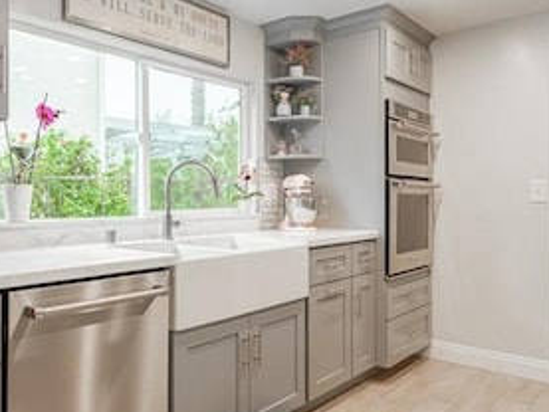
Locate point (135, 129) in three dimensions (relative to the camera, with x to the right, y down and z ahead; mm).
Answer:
(-781, -424, 2698)

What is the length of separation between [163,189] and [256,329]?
103cm

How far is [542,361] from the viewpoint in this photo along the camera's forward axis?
143 inches

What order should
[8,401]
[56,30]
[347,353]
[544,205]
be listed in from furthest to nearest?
[544,205] > [347,353] > [56,30] > [8,401]

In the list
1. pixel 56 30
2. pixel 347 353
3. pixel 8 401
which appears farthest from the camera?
pixel 347 353

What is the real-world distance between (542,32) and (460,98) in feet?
1.94

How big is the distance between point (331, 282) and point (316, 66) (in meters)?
1.57

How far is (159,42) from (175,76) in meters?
0.32

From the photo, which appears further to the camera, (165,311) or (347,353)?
(347,353)

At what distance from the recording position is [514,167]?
3723 mm

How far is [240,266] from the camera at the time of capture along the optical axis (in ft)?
7.21

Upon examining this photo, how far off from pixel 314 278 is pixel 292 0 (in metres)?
1.68

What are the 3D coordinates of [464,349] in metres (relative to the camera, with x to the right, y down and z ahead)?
(1.26, 1.00, 3.88)

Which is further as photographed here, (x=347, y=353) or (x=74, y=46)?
(x=347, y=353)

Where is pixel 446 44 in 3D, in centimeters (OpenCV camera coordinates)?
(119, -118, 398)

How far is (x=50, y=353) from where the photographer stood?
4.67 ft

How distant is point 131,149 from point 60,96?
0.51 m

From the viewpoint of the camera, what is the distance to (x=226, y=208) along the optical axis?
10.9ft

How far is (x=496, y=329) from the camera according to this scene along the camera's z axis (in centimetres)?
378

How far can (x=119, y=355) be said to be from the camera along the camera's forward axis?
65.0 inches

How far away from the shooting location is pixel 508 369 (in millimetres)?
3728

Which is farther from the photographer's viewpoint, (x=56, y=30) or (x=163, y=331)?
(x=56, y=30)

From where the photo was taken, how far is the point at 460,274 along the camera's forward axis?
154 inches
